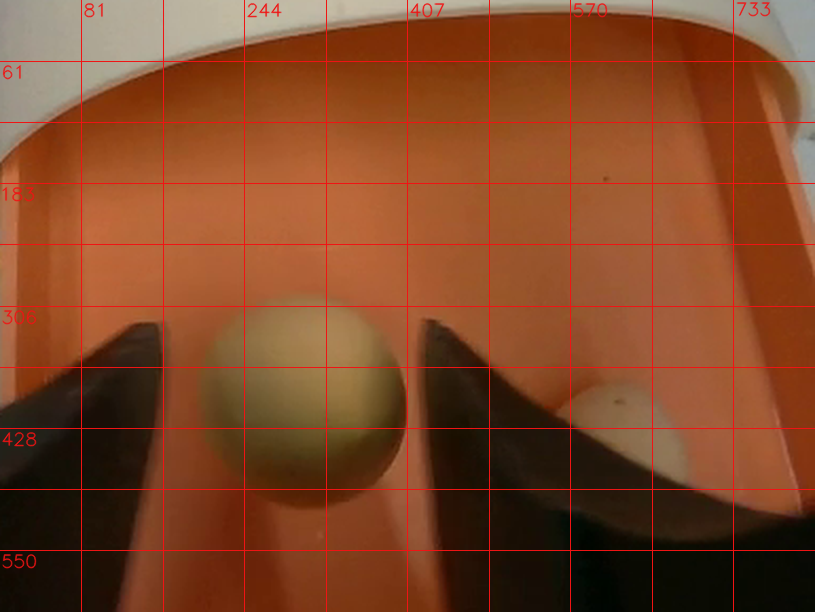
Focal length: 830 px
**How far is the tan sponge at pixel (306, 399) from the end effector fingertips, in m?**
0.015 m.

